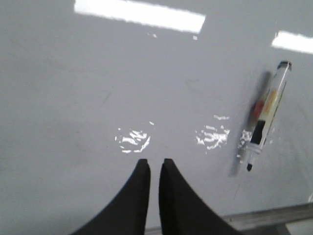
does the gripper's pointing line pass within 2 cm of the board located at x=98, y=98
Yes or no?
no

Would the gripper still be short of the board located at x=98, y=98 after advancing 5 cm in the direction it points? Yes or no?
yes

